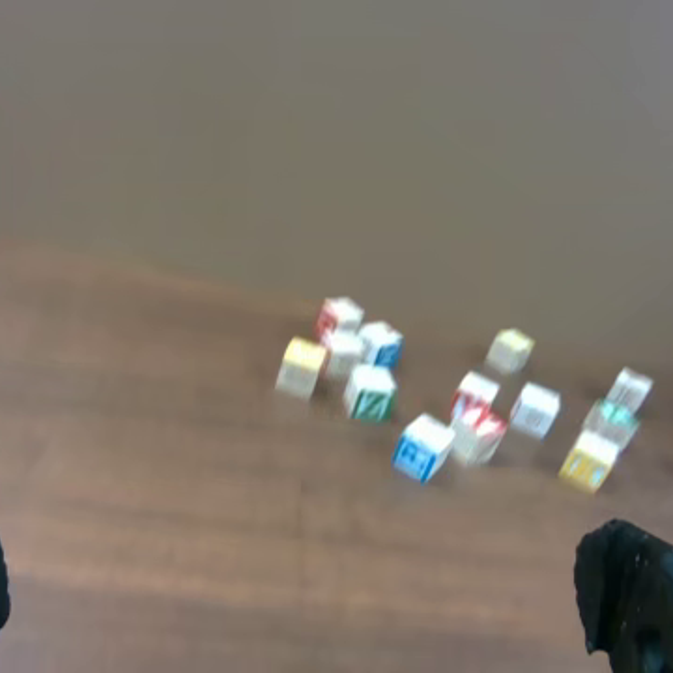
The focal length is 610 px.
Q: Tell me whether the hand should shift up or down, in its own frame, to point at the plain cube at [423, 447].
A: Down
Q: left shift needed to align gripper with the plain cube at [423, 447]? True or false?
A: False
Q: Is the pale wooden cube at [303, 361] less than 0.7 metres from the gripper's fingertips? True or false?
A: True
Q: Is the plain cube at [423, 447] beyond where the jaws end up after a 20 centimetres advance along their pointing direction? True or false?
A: True
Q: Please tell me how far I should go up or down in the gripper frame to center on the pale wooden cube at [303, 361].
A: Down 0.156 metres
